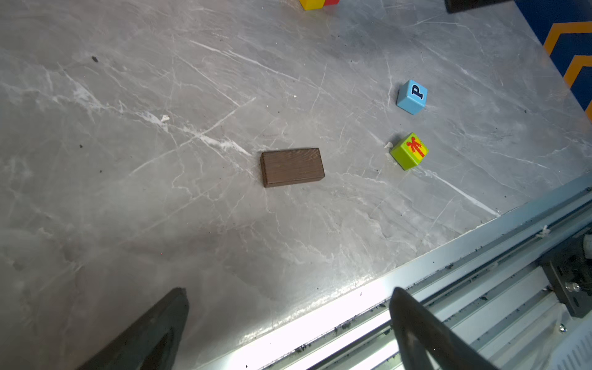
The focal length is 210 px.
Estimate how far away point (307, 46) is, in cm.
26.5
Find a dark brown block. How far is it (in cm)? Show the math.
Pixel: (294, 166)
Edges: (261, 170), (321, 162)
Size in the image = √((321 - 261)² + (170 - 162)²) = 61 px
Actual size ≈ 6.0 cm
Depth = focal length · actual size / size in the image = 210 · 6.0 / 61 = 20.7 cm
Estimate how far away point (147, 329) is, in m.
0.068
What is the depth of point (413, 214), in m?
0.238
